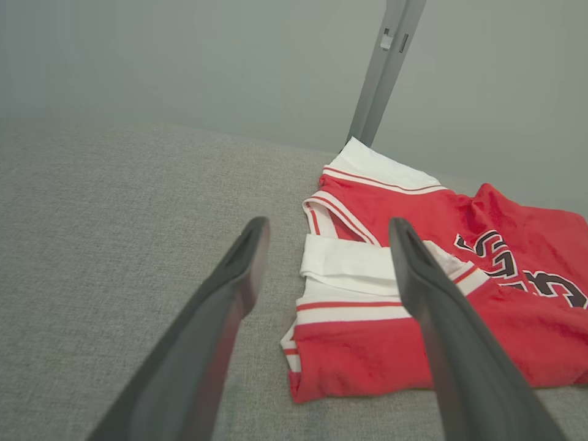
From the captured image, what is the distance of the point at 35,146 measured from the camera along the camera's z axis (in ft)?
1.005

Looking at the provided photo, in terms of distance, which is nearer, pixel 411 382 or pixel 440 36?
pixel 411 382

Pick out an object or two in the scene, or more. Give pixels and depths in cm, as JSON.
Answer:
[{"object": "jersey", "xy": [532, 337], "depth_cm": 20.0}]

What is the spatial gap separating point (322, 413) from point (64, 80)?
2.583 feet

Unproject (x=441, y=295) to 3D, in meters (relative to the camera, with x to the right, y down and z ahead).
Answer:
(0.036, 0.018, 0.071)

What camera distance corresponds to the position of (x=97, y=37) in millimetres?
577

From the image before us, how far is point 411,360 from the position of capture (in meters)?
0.180

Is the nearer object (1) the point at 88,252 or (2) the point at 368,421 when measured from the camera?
(2) the point at 368,421

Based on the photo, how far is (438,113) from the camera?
0.662 meters

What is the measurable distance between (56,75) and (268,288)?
714mm

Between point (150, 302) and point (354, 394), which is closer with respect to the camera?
point (354, 394)

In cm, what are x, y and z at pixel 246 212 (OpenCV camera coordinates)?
(-4.2, -0.7, 27.4)

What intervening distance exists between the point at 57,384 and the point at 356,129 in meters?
0.668

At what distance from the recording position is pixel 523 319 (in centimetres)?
20.4

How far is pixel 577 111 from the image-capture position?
2.095 feet

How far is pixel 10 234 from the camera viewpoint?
0.728ft

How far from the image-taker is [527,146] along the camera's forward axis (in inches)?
27.76

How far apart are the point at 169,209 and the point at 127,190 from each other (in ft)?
0.149
